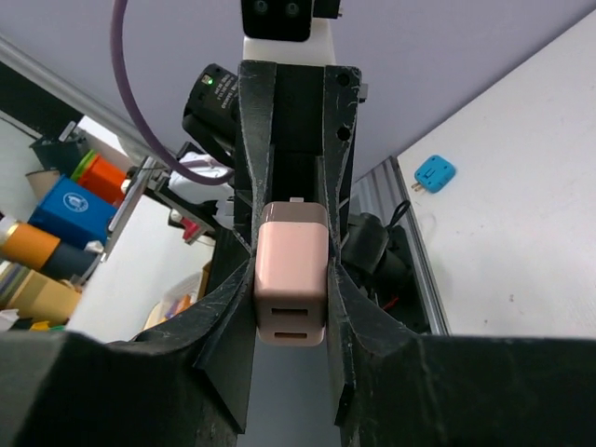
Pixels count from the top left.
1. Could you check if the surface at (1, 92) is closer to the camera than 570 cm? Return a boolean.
True
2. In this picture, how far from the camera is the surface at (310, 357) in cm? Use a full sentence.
The camera is separated from the surface at (310, 357) by 3.2 cm.
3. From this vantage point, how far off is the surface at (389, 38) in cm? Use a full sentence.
The camera is separated from the surface at (389, 38) by 60.9 cm.
